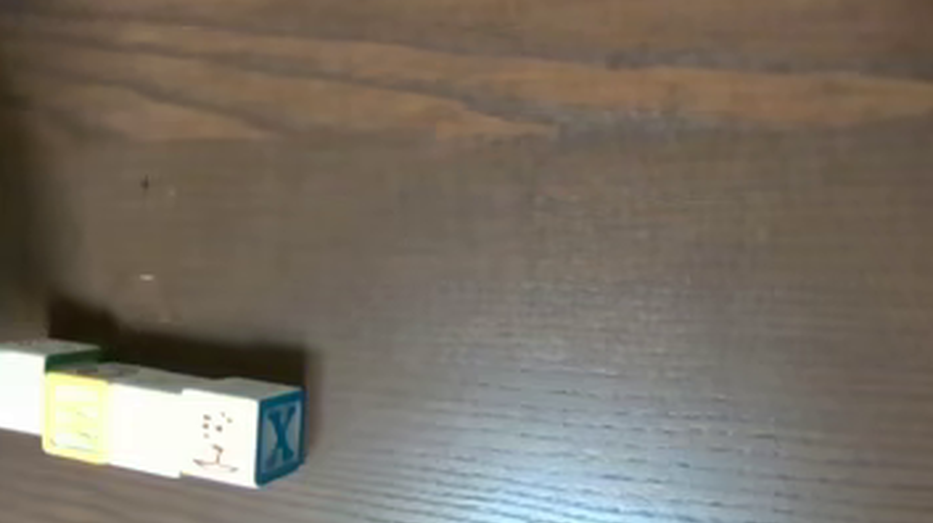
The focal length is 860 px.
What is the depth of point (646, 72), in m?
0.26
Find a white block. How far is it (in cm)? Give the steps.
Pixel: (241, 410)
Opposite edges: (191, 433), (302, 433)
Size in pixels = 302 - 191 = 111 px
Physical size ≈ 3.7 cm
Distance from the camera = focal length × physical size / size in pixels = 860 × 3.7 / 111 = 28.7 cm
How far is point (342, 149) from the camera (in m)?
0.30
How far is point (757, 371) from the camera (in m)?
0.26
